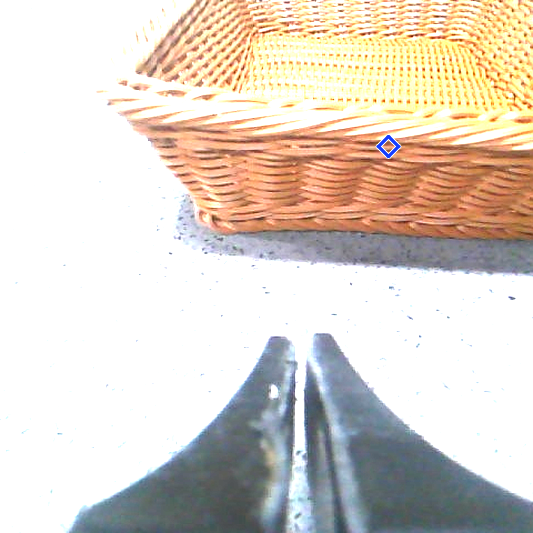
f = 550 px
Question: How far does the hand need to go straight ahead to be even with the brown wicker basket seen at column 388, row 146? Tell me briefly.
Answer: Approx. 3.4 inches.

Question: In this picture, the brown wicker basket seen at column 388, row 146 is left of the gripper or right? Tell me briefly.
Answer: Easy: right.

